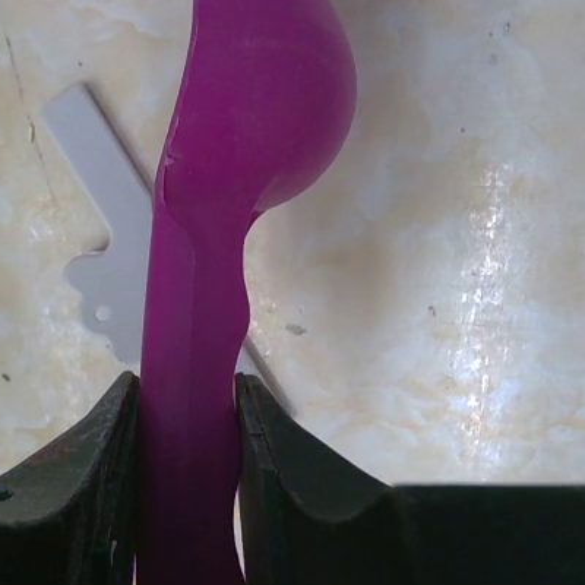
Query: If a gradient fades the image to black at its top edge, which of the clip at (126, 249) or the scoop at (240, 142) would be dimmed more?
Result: The scoop
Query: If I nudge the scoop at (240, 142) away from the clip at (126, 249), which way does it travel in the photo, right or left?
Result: Right
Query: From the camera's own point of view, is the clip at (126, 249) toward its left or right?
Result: Left
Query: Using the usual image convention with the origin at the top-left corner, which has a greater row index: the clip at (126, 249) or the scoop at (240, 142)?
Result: The clip
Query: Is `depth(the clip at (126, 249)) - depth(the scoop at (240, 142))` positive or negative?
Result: Positive
